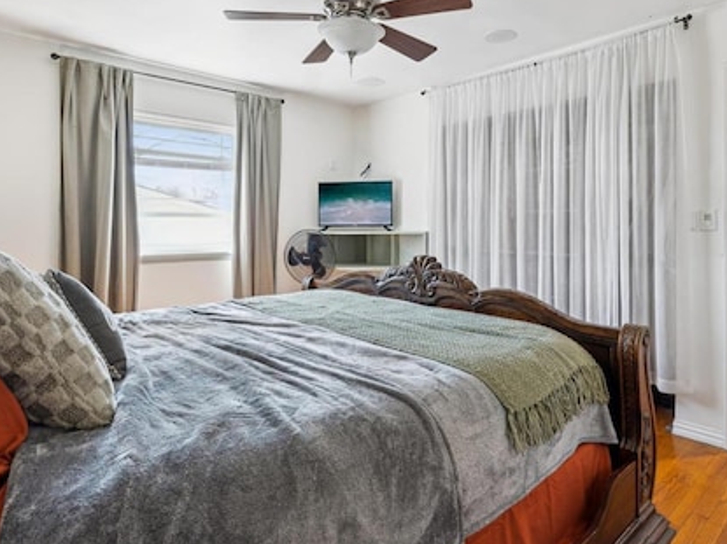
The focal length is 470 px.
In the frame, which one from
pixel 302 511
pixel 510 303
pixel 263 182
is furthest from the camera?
pixel 263 182

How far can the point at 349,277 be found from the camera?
2.87 meters

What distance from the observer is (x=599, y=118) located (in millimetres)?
3002

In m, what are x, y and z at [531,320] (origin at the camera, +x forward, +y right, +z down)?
(1.88, 0.69, 0.19)

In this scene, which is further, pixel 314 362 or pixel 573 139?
pixel 573 139

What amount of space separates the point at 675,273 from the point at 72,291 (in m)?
3.03

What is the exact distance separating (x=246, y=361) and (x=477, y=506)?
2.51 ft

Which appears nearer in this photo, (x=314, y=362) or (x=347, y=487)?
(x=347, y=487)

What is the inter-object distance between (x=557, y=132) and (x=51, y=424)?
129 inches

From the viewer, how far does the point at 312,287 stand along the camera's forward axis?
10.7 feet

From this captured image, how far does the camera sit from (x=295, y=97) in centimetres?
460

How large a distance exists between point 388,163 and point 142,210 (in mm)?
2340

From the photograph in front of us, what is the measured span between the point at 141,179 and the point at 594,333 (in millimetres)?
3610

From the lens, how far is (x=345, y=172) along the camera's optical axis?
5123 mm

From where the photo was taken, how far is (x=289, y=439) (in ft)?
3.15

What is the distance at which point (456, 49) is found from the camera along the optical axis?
3307 mm

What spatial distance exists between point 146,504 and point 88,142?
342cm

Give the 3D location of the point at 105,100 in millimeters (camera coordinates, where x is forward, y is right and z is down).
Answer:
(3502, -1916, -1297)

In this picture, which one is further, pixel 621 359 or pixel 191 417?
pixel 621 359

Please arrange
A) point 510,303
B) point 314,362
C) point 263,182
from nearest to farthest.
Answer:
point 314,362, point 510,303, point 263,182

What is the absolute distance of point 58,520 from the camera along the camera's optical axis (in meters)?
0.76

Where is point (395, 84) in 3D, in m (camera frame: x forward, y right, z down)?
(4.21, 0.30, -1.76)

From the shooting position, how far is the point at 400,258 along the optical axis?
4795mm
